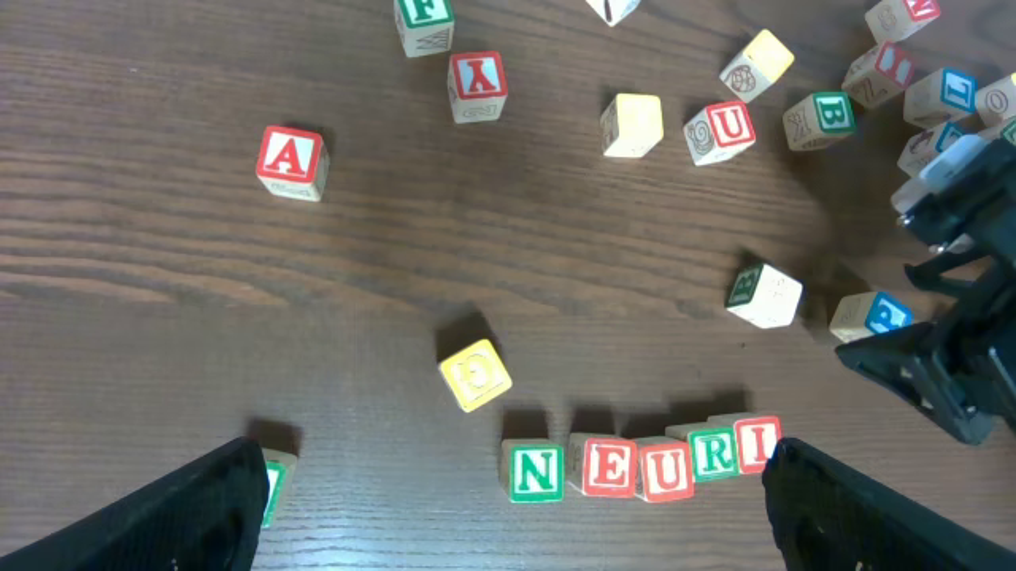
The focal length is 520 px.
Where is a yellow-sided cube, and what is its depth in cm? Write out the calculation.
Location: (473, 373)
Edges: (462, 351), (489, 400)
Size in the image = sqrt((489 - 462)^2 + (400 - 351)^2) = 56 px
Actual size: about 3.0 cm
Depth = focal length * actual size / size in the image = 520 * 3.0 / 56 = 27.9 cm
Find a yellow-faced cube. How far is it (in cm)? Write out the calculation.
Location: (764, 61)
Edges: (741, 51), (773, 83)
Size in the image = sqrt((773 - 741)^2 + (83 - 51)^2) = 45 px
Actual size: about 3.0 cm
Depth = focal length * actual size / size in the image = 520 * 3.0 / 45 = 34.7 cm
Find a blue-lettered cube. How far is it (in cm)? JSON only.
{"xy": [873, 314], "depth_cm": 33.1}
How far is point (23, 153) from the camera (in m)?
0.28
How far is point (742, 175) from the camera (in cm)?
36.5
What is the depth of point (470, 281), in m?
0.32
